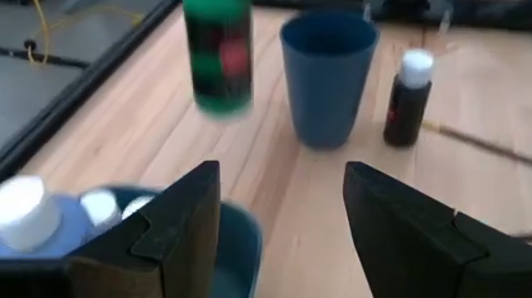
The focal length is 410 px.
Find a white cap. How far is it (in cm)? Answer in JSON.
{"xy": [22, 213], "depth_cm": 18.3}
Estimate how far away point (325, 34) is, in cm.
39.7
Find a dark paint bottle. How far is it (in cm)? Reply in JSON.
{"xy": [412, 81], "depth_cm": 36.5}
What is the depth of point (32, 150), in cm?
44.5
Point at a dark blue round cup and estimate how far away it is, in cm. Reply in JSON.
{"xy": [329, 38], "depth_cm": 39.7}
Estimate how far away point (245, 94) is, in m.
0.22
